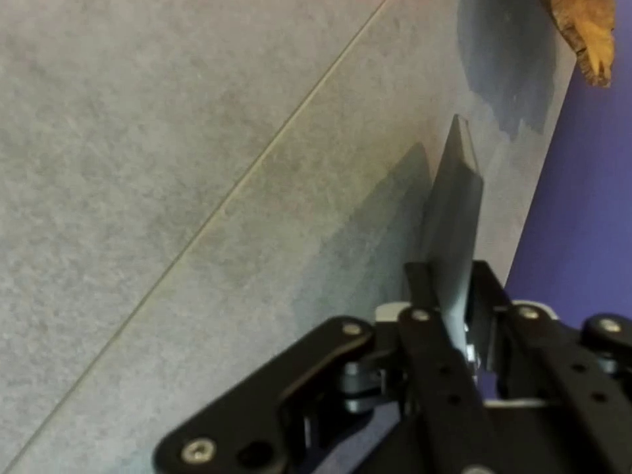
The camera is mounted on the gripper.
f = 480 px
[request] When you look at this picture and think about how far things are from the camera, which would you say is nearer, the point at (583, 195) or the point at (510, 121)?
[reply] I'd say the point at (510, 121).
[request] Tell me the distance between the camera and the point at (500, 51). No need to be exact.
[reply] Around 0.32 m.
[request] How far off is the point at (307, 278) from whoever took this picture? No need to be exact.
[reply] Roughly 0.18 m.
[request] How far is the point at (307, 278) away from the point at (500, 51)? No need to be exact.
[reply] ~0.23 m
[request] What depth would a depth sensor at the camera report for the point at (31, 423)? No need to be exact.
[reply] 0.11 m from the camera.
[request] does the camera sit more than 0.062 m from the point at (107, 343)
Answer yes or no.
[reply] Yes.
